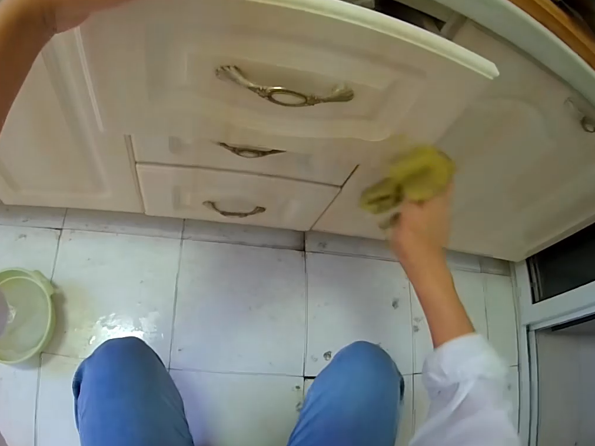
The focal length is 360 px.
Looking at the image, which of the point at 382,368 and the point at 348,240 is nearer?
the point at 382,368

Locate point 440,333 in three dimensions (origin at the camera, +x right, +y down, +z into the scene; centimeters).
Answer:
(17.8, 12.7, 40.0)

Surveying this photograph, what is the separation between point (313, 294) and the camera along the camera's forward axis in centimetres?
83.9

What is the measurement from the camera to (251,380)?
28.31 inches

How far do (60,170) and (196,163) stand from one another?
0.879 feet

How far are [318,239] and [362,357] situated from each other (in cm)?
42.1

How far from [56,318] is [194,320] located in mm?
308

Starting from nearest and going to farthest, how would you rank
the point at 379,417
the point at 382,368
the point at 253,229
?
the point at 379,417 → the point at 382,368 → the point at 253,229

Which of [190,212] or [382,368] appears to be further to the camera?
[190,212]

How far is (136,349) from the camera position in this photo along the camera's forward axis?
436 mm

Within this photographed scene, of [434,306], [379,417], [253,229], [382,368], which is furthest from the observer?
[253,229]

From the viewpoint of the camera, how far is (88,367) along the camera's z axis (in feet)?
1.328

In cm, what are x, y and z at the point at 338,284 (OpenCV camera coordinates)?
(10.2, 14.8, 87.2)

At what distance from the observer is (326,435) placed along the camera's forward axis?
0.447 m

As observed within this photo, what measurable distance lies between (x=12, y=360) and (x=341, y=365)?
66.3cm

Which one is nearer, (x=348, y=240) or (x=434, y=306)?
(x=434, y=306)

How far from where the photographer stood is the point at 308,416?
499mm

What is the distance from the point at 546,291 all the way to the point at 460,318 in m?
0.922

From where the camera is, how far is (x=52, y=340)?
0.611 m

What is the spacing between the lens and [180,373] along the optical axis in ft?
2.254

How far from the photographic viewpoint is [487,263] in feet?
3.457

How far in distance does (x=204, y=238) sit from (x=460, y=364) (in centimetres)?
62.3

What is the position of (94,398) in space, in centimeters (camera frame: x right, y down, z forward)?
(-25.6, 22.3, 37.0)
